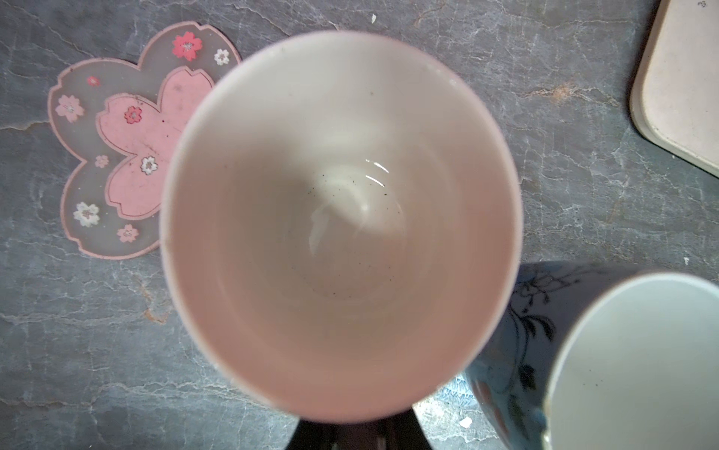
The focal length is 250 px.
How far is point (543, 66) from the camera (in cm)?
19.9
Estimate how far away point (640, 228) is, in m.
0.203
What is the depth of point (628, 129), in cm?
20.5
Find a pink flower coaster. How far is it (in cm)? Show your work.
Pixel: (121, 108)
Opposite edges: (72, 239), (166, 28)
Span in the image = √((166 - 72)² + (239 - 28)²) = 231 px
Real span ≈ 14.2 cm
Depth = focal length × real span / span in the image = 250 × 14.2 / 231 = 15.4 cm
